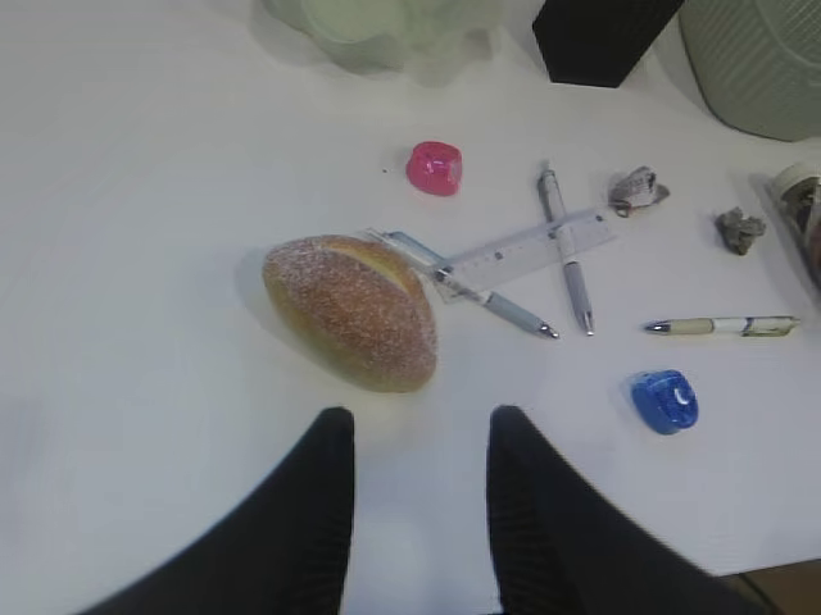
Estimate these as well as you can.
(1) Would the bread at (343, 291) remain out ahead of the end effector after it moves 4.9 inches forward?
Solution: Yes.
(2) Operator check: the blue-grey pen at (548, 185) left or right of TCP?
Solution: right
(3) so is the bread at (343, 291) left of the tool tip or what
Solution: Yes.
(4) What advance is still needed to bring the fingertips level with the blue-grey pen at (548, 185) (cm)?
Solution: 38.4
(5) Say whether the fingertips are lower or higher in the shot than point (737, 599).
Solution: Higher.
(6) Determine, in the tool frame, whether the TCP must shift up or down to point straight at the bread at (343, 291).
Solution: down
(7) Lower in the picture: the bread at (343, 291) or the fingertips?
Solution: The fingertips.
